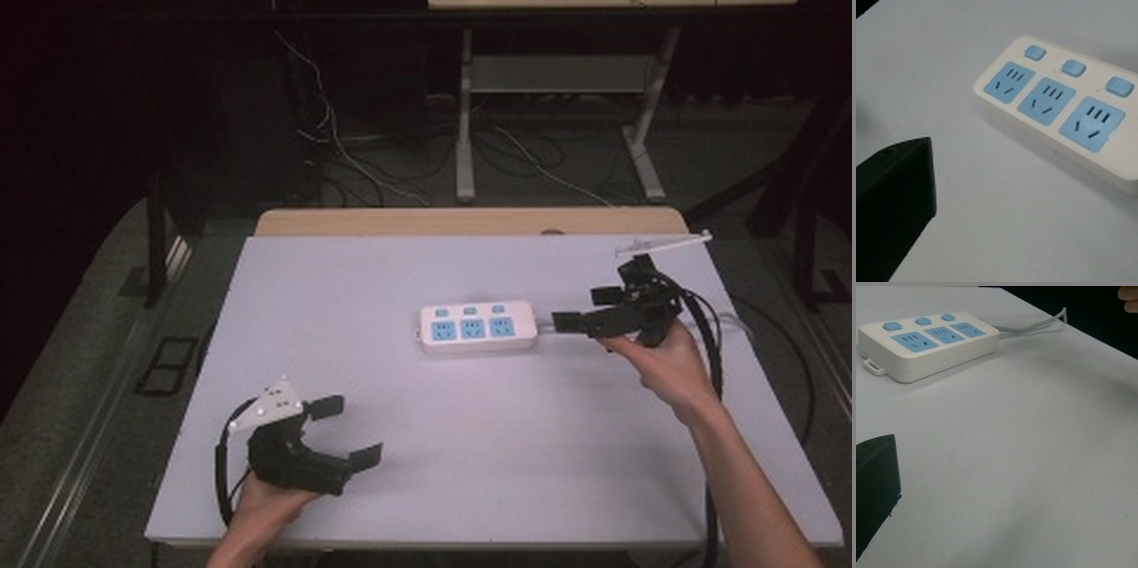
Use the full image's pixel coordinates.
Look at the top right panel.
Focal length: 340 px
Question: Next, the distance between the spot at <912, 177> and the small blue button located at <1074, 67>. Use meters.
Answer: approx 0.185 meters

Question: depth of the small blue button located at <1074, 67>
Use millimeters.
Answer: About 244 millimeters.

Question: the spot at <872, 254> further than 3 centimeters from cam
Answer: Yes.

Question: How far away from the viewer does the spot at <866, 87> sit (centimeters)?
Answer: About 42.0 centimeters.

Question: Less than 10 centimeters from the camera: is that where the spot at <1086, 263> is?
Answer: No.

